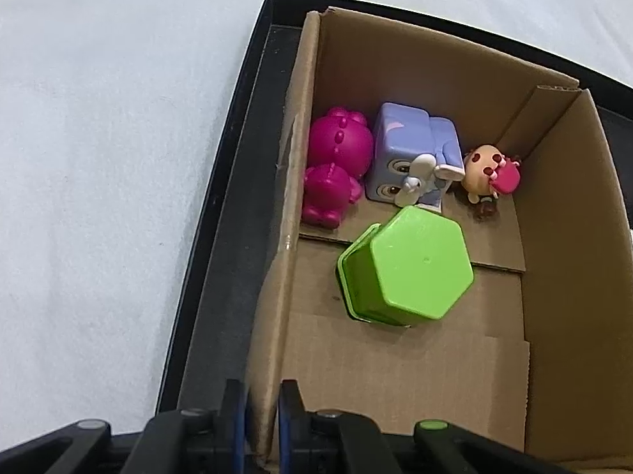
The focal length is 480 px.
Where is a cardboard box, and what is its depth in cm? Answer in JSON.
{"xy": [536, 360], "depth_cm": 21.5}
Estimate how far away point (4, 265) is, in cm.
24.9
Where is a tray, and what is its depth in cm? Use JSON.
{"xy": [237, 228], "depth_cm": 26.1}
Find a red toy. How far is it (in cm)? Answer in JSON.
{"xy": [340, 144], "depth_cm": 22.9}
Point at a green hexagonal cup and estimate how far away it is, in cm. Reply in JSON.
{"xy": [408, 268], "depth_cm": 19.4}
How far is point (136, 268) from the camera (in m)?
0.251
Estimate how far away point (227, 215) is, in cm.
26.4
